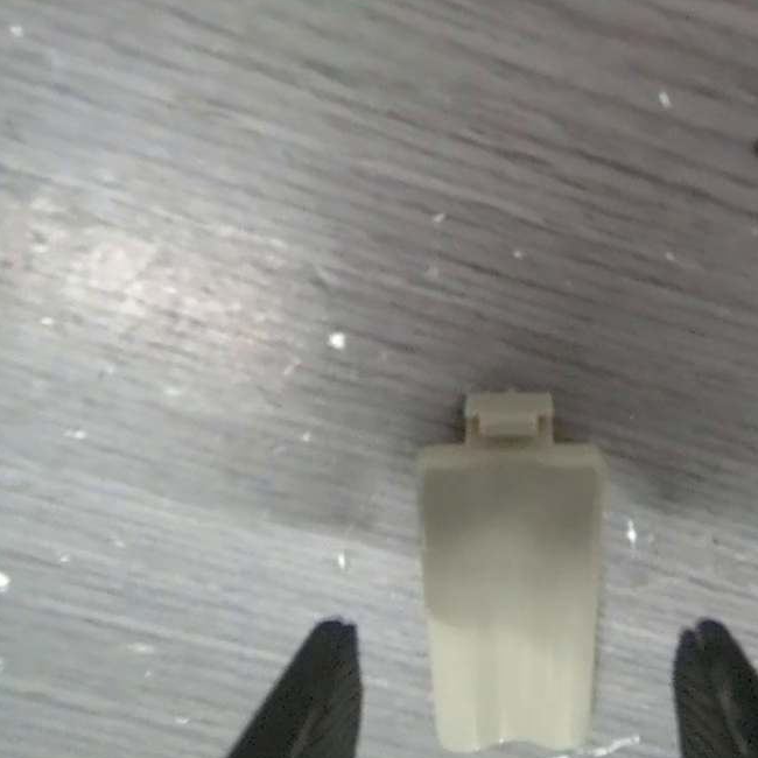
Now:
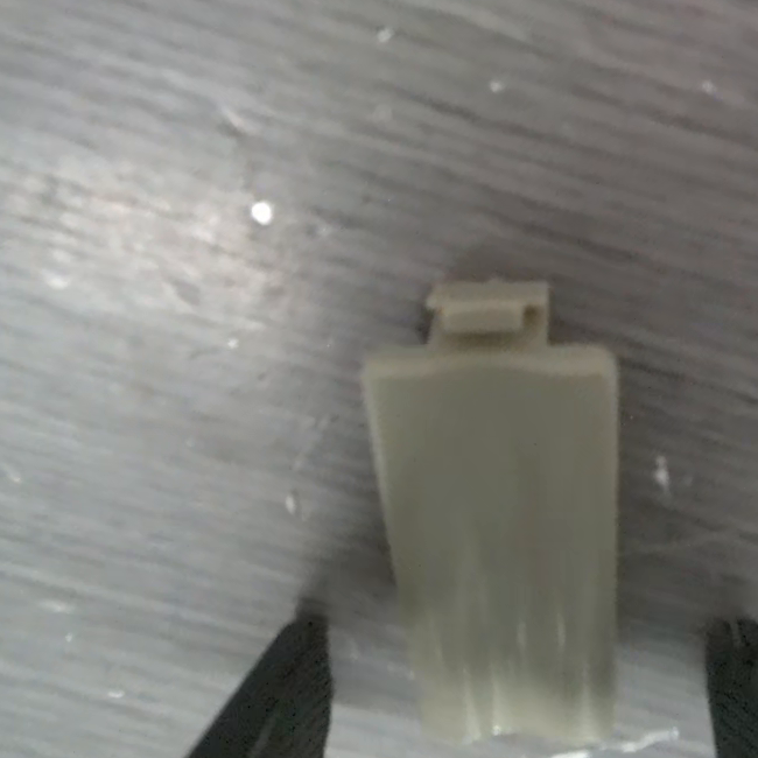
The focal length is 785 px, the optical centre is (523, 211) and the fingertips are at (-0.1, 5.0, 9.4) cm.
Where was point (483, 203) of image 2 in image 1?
[504, 335]
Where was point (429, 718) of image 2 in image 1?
[442, 733]
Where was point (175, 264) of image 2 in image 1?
[266, 378]
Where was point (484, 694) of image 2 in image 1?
[488, 711]
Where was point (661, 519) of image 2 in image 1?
[630, 568]
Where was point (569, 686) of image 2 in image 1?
[557, 702]
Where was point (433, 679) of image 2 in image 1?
[447, 700]
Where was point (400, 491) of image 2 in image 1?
[436, 554]
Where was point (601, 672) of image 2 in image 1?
[582, 690]
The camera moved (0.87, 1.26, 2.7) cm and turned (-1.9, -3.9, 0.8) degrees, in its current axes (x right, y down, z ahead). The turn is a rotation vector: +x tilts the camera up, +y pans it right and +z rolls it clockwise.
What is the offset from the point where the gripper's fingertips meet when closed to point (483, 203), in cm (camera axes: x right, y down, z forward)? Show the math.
Match in image 1: (504, 335)
Lens distortion: small, but non-square pixels can throw off triangulation
Depth ≈ 7.6 cm
Right of the camera = (x - centre x) * depth / focal length = (483 - 523) * 7.6 / 785 = -0.4 cm
Down from the camera = (y - centre y) * depth / focal length = (203 - 211) * 7.6 / 785 = -0.1 cm
From the fingertips = (right, down, depth) - fingertips = (-0.4, -0.1, 7.6) - (-0.1, 5.0, 9.4) = (-0.3, -5.1, -1.8) cm
Between the fingers? no
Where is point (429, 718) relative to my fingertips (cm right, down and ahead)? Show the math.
Match in image 1: (442, 733)
Lens distortion: small
With the camera's turn undone = (442, 733) rotated by (1.9, 3.9, -0.8) degrees = (504, 695)
Parallax in x = 504 - 429 = 75 px
Pixels from centre = 504 - 523 = -19 px
Depth = (focal length * move right - pixels from centre * move ahead) / parallax = (785 * 0.87 - (-19) * 2.7) / 75 = (682.95 - (-51.3)) / 75 = 734.25 / 75 = 9.8 cm
Right of the camera ≈ -1.2 cm
Down from the camera ≈ 5.9 cm
From the fingertips = (right, down, depth) - fingertips = (-1.2, 5.9, 9.8) - (-0.1, 5.0, 9.4) = (-1.1, 0.9, 0.4) cm
Between the fingers? yes
